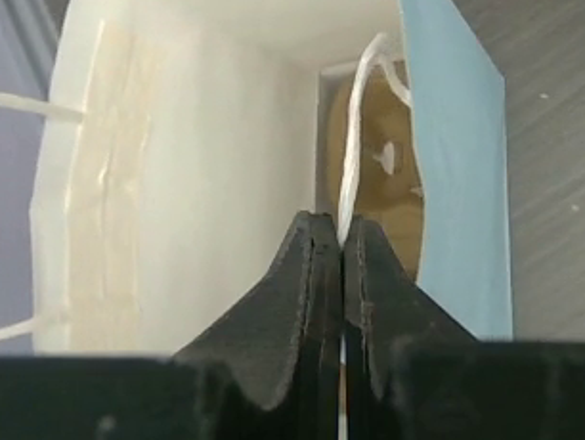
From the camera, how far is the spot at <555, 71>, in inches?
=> 18.0
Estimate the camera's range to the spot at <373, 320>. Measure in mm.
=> 92
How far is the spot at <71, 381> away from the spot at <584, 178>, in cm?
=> 45.5
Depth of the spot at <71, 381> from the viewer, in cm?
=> 3.5
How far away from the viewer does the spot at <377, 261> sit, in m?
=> 0.115
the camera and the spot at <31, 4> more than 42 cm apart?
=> yes
